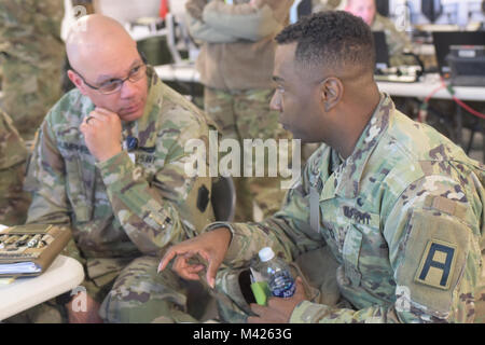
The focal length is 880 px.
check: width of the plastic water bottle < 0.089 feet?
No
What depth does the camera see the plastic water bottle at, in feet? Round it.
The camera is 6 feet from the plastic water bottle.
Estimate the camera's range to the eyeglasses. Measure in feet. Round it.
The camera is 7 feet from the eyeglasses.
